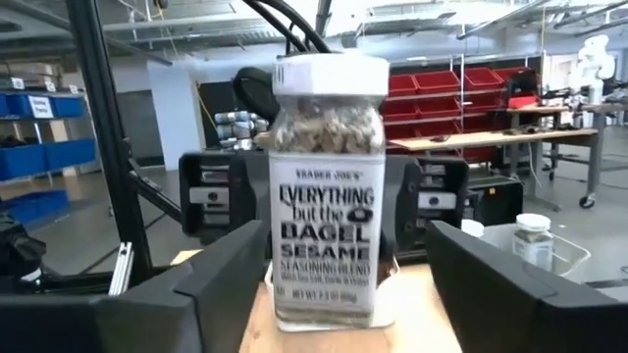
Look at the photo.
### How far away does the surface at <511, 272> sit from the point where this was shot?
6.8 cm

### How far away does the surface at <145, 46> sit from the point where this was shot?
486.9 cm

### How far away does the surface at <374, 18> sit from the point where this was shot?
474.1 cm

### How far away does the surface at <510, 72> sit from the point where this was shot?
401.0 cm

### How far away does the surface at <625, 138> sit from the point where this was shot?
360.3 cm

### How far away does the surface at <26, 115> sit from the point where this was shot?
311.8 cm

